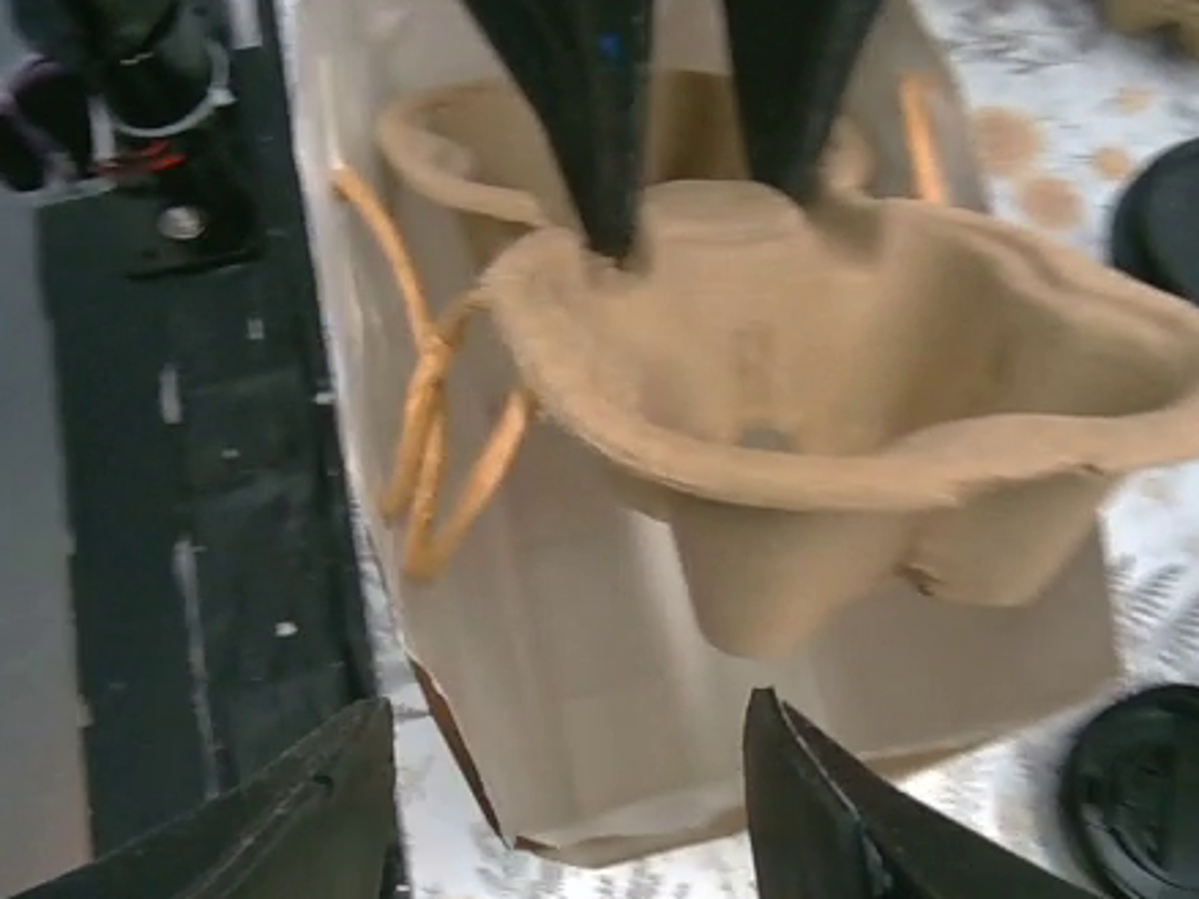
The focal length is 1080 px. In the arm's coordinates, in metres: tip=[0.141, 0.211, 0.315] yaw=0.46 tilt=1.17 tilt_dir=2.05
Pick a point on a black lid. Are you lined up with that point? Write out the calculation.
Black lid: at (1183, 804)
Spot straight below the gripper: (608, 853)
Error right in the image ≈ 0.223 m
Error up in the image ≈ 0.017 m
Image right, in the arm's axes = (cos(yaw), sin(yaw)) = (cos(0.46), sin(0.46)) = (0.896, 0.444)
Image up, in the arm's axes = (-sin(yaw), cos(yaw)) = (-0.444, 0.896)
Move = error right · image right + error up · image up = 0.223 · (0.896, 0.444) + 0.017 · (-0.444, 0.896) = (0.192, 0.114) m
Goal = tip + move = (0.141, 0.211) + (0.192, 0.114) = (0.333, 0.325) m
Distance to move = √(0.192² + 0.114²) = 0.223 m
Lined up (within 0.02 m)? 0.223 ≥ 0.02, so no
